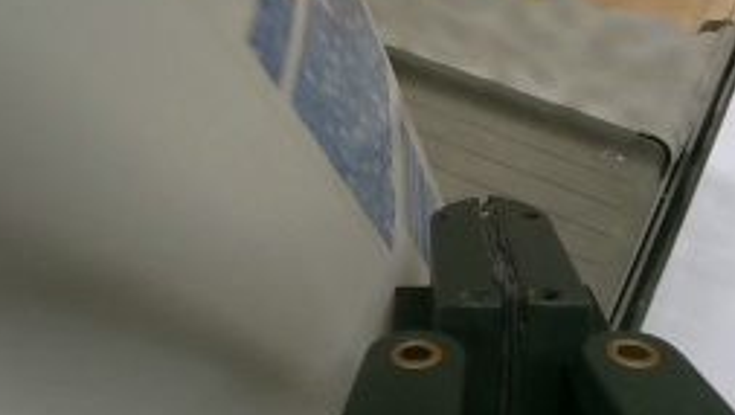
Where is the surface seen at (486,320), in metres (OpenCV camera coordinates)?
(0.015, 0.014, 0.079)

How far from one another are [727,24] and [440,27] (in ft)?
0.302

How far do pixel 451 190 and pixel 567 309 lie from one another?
0.124 m

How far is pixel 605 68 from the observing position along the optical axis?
18.4 centimetres

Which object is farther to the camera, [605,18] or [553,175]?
[553,175]

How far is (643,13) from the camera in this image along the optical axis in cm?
16.3

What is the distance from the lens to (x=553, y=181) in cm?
19.4

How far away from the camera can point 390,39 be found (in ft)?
0.758

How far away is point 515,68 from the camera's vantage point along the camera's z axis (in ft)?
0.677

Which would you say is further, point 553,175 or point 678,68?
point 553,175

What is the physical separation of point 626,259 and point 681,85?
5.2cm

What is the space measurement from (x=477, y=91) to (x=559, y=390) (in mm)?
153

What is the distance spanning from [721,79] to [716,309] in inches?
3.11

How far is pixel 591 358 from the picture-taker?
2.71 inches

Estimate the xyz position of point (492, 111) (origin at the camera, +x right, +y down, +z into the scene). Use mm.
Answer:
(43, -32, 211)

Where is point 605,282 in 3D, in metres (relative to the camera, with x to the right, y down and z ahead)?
(0.069, 0.022, 0.176)

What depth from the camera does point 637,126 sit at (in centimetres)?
19.5

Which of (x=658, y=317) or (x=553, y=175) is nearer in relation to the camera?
(x=658, y=317)

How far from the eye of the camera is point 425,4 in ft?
0.679

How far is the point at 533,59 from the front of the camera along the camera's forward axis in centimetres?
19.9

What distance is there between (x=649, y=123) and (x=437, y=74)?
74 millimetres
